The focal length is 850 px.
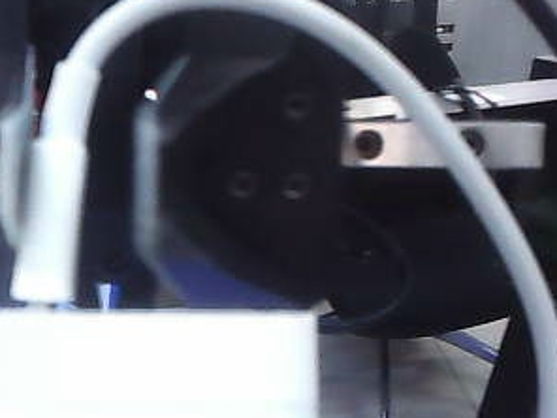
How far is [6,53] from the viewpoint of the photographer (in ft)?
0.448

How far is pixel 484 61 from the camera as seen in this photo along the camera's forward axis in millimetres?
2188

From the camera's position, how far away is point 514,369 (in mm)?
494

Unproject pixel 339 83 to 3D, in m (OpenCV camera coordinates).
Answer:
(0.011, -0.023, 0.157)

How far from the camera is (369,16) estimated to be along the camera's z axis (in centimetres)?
197.5

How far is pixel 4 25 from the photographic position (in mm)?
139

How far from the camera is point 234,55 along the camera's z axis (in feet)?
0.486

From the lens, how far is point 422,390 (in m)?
2.002

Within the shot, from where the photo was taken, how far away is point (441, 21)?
6.978 ft

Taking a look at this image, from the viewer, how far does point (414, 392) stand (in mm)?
1993
